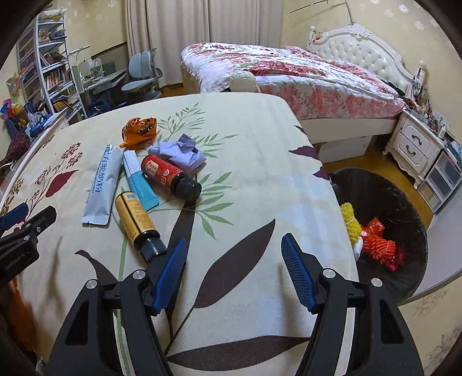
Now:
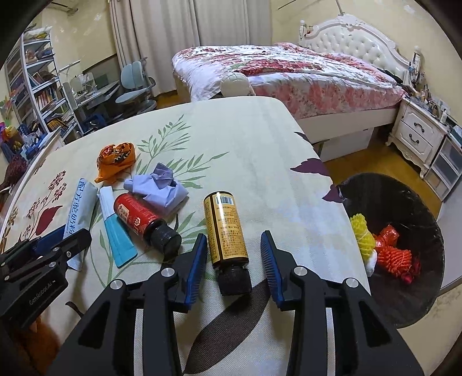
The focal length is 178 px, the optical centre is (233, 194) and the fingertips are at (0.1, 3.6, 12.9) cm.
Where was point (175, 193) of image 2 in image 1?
[197, 157]
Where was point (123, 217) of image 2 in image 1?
[151, 170]
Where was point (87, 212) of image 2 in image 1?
[114, 171]
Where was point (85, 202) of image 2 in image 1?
[112, 162]
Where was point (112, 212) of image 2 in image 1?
[138, 169]
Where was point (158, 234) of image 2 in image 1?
[183, 183]
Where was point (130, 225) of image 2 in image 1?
[158, 177]
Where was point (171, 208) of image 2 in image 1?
[192, 168]
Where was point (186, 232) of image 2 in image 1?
[204, 187]
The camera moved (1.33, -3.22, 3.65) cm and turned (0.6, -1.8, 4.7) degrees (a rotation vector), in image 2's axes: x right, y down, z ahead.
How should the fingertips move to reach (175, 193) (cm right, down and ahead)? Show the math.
In image 1: (197, 157)
Lens distortion: small
With the camera's turn undone = (197, 157) rotated by (-0.6, 1.8, -4.7) degrees = (200, 162)
Disparity in y = 162 − 193 = -31 px
Pixels from centre = 162 − 194 = -32 px
Depth = (focal length × move down − pixels from centre × move ahead) ÷ disparity = (178 × (-3.22) − (-32) × 3.65) ÷ (-31) = (-573.16 − (-116.8)) ÷ (-31) = -456.36 ÷ (-31) = 14.7 cm
Right of the camera = (x − centre x) × depth ÷ focal length = (175 − 233) × 14.7 ÷ 178 = -4.8 cm
Down from the camera = (y − centre y) × depth ÷ focal length = (193 − 194) × 14.7 ÷ 178 = -0.1 cm
From the fingertips = (right, down, depth) − fingertips = (-4.8, -0.1, 14.7) − (0.1, 3.6, 12.9) = (-4.9, -3.7, 1.8) cm
Between the fingers? no
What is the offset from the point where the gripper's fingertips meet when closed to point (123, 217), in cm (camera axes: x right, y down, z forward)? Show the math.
In image 1: (151, 170)
Lens distortion: too large to triangulate
Depth by eye ≈ 12.3 cm
Right of the camera ≈ -8.8 cm
Down from the camera ≈ 1.8 cm
From the fingertips = (right, down, depth) − fingertips = (-8.8, 1.8, 12.3) − (0.1, 3.6, 12.9) = (-8.9, -1.8, -0.6) cm
Between the fingers? no
